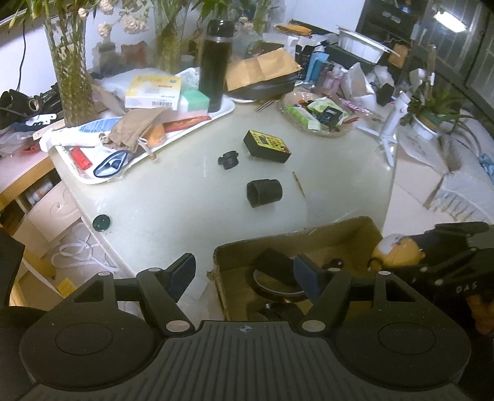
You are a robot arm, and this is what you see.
Reading the photo as a north-up map, which of the dark round lid or the black flask would you reach first when walking in from its southern edge? The dark round lid
If you widened the canvas to add room next to the small black cap at (228, 159) on the side away from the dark round lid, which edge would you extend, right or left? Right
If an object at the centre and the dark round lid were listed from left to right, would the dark round lid be listed before or after the centre object? Before
Assuming they are the same real size, which would fill more of this camera's frame, the dark round lid or the black flask? The dark round lid
